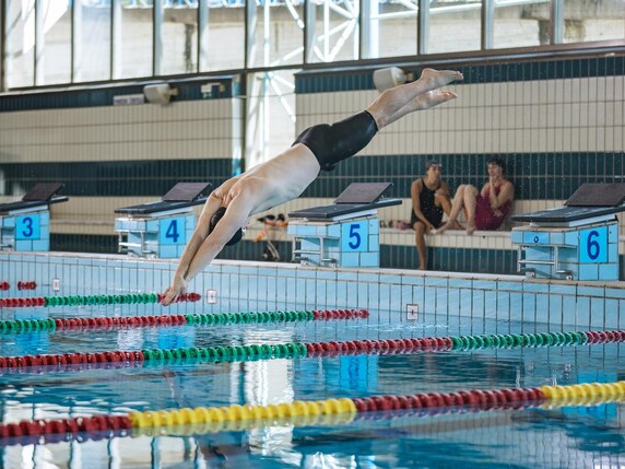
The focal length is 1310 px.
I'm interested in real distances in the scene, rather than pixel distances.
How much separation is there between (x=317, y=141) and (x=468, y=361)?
1.90 metres

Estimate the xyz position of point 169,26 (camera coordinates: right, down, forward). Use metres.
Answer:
(-2.12, -3.09, 19.54)

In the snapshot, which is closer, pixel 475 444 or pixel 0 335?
pixel 475 444

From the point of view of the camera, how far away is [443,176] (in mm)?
16010

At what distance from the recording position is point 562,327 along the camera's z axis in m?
11.6

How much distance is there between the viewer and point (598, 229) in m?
12.1

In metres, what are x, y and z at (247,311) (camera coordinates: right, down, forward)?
(-0.66, 0.77, 13.31)

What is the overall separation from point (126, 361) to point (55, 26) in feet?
44.4

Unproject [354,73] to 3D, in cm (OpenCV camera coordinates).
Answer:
(55, -208, 1701)

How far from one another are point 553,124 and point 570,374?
6.76 m

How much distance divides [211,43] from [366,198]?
17.7 ft

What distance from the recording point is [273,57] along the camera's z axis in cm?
1819

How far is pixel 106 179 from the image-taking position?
68.1 feet

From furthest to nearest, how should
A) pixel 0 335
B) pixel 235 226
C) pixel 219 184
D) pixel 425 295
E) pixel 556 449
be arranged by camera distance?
pixel 219 184, pixel 425 295, pixel 0 335, pixel 235 226, pixel 556 449

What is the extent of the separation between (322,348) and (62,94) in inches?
497

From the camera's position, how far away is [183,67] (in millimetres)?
19522

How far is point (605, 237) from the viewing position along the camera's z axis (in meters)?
12.2

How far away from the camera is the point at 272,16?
18111 millimetres

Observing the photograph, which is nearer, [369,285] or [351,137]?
[351,137]

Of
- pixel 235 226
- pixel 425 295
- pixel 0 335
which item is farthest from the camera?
pixel 425 295

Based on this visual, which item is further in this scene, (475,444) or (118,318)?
(118,318)

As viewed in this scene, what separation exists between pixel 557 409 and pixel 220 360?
291 cm

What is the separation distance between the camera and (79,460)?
5671 millimetres
